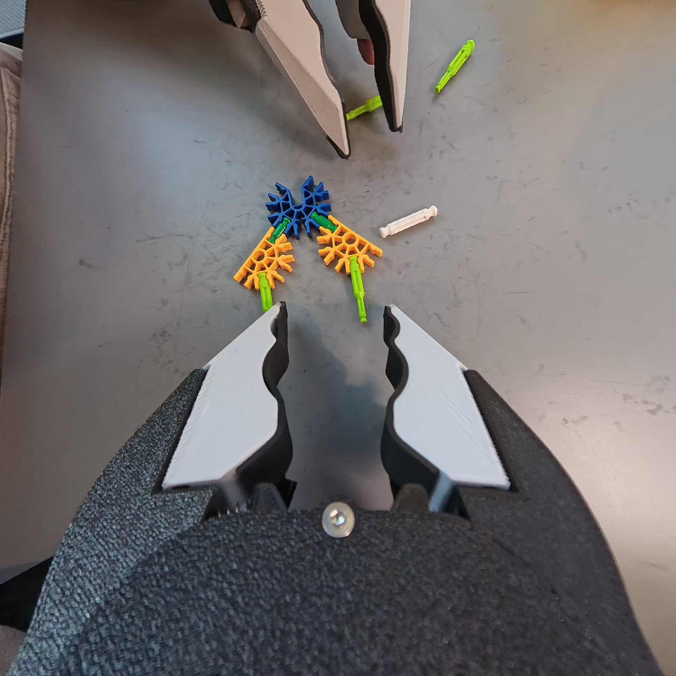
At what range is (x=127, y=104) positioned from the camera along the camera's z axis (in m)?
0.190

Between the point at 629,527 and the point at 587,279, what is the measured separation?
0.122m

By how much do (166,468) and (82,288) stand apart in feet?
0.557

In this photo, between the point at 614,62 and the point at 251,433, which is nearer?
the point at 251,433

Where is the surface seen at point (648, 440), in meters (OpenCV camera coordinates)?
(0.152, 0.050, 0.138)

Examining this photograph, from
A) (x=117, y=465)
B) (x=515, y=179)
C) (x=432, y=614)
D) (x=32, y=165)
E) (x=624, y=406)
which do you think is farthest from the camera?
(x=32, y=165)

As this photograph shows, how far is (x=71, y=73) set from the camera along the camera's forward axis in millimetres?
197

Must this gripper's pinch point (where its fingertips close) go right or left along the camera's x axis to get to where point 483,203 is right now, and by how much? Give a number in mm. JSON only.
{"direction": "right", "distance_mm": 83}

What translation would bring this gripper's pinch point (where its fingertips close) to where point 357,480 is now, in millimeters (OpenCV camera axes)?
(10, 88, -7)

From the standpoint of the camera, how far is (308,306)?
0.529 feet

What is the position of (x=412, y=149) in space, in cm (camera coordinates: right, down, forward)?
(4.5, -11.4, 17.1)

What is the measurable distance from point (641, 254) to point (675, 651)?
0.186m

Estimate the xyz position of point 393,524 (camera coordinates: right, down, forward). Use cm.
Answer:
(1.0, 3.4, 5.1)

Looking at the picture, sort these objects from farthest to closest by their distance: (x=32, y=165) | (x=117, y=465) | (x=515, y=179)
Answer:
1. (x=32, y=165)
2. (x=515, y=179)
3. (x=117, y=465)

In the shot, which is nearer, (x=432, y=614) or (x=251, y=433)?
(x=432, y=614)

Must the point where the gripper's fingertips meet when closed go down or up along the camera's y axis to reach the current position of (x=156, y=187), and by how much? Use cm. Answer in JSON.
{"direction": "up", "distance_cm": 8.1}

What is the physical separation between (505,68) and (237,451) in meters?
0.254

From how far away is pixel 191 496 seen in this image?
5.9cm

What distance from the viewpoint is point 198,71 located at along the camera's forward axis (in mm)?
190

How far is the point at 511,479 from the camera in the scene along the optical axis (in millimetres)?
62

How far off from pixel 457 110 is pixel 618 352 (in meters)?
0.164

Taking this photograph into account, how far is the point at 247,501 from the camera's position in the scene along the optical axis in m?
0.067

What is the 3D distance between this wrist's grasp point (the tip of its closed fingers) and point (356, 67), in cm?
16.2

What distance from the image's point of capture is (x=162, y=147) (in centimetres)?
18.3

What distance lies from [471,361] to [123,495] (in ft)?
0.487

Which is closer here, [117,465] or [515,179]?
[117,465]

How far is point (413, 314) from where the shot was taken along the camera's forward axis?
0.514 ft
